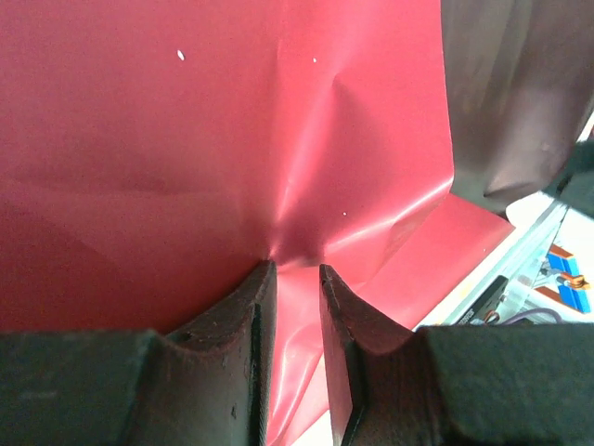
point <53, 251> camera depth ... 94 mm
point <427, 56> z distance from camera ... 148 mm
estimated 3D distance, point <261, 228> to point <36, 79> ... 83 mm
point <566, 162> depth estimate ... 276 mm
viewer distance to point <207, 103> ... 105 mm
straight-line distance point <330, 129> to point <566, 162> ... 237 mm
